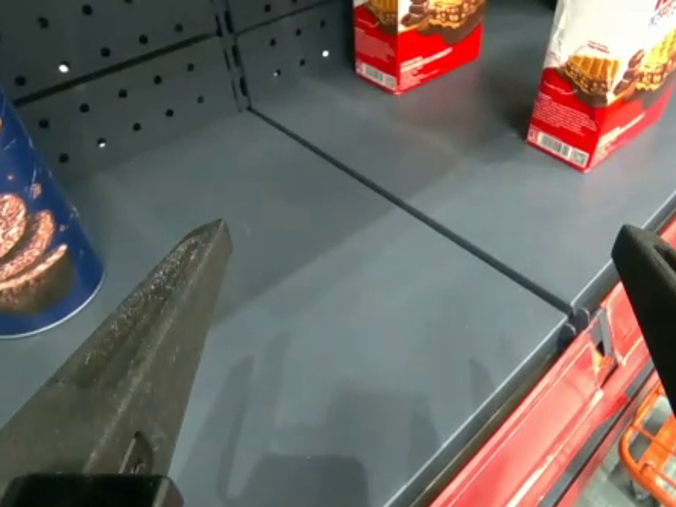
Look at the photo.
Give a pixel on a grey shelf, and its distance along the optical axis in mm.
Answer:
x=353, y=322, 234 millimeters
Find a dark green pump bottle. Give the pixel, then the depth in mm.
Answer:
Dark green pump bottle not found
